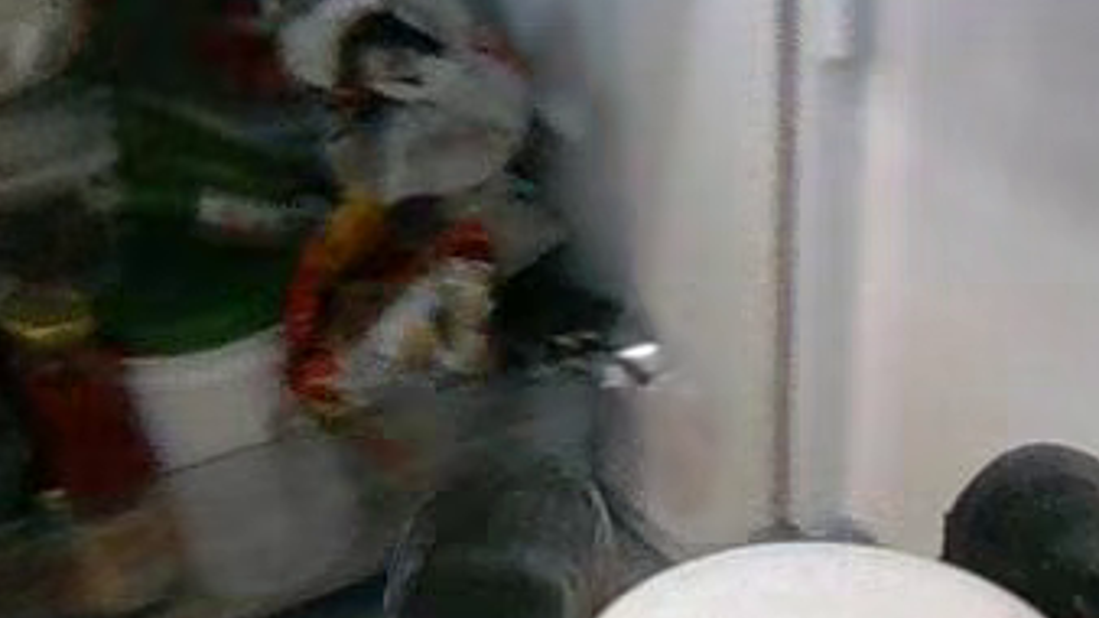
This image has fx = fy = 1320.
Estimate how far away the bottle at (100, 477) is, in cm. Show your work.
Physical span ~ 15.7 cm
Edge pixels: (52, 288), (135, 609)
Span in pixels = sqrt((135 - 52)**2 + (609 - 288)**2) = 332 px
Depth = focal length * physical span / span in pixels = 1320 * 15.7 / 332 = 62.4 cm
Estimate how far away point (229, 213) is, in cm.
60.8
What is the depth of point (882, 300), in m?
0.488
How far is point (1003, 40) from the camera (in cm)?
38.9
